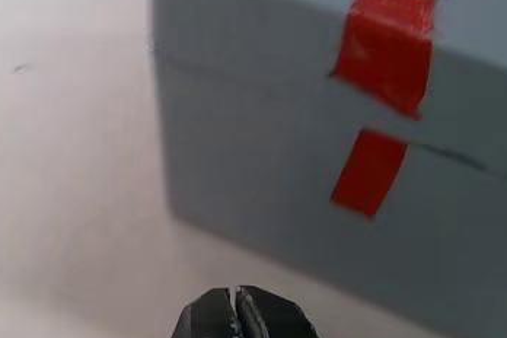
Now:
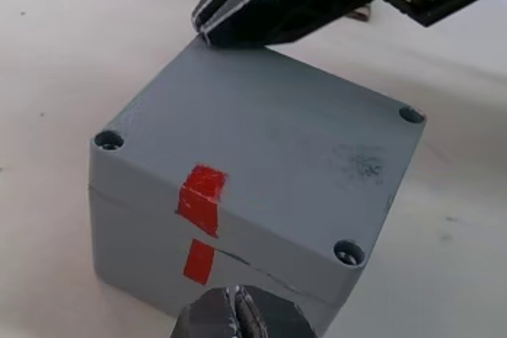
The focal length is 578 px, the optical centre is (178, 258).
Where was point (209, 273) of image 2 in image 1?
[385, 195]
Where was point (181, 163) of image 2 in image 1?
out of view
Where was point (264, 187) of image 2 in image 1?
out of view
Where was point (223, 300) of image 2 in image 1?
on the gripper
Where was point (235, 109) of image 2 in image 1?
out of view
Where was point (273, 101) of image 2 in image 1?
out of view
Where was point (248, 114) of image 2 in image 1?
out of view
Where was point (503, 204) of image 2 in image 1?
out of view
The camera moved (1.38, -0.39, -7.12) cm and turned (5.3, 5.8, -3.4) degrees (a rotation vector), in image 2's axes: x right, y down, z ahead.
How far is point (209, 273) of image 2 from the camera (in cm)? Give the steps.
Match in image 1: (385, 195)
Lens distortion: small
With the camera's turn undone = (385, 195) rotated by (-5.3, -5.8, 3.4) degrees = (322, 260)
Parallax in x = 322 - 209 = 113 px
Pixels from centre = 322 - 178 = 144 px
Depth = (focal length * move right - pixels from centre * move ahead) / parallax = (578 * 1.38 - 144 * (-7.12)) / 113 = (797.64 - (-1025.28)) / 113 = 1822.92 / 113 = 16.1 cm
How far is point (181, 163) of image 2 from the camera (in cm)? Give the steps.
Match in image 1: out of view, so can't triangulate
Estimated depth ~ 14.8 cm
